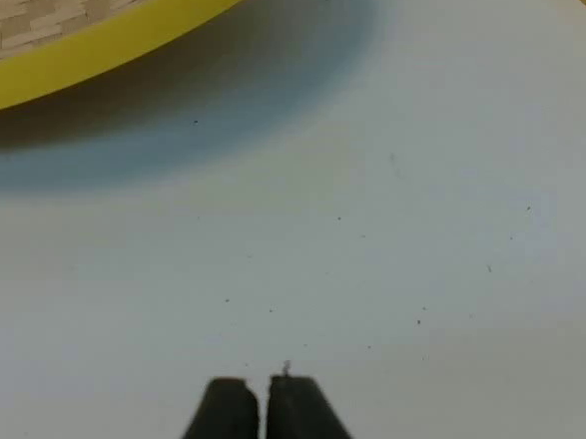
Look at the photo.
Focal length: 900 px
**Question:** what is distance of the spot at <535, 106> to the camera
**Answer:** 39.1 cm

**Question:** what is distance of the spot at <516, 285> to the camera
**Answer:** 31.6 cm

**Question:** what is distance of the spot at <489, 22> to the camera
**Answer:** 44.4 cm

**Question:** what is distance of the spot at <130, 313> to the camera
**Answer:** 31.5 cm

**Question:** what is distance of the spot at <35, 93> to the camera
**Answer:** 31.8 cm

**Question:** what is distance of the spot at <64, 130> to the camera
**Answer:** 40.0 cm

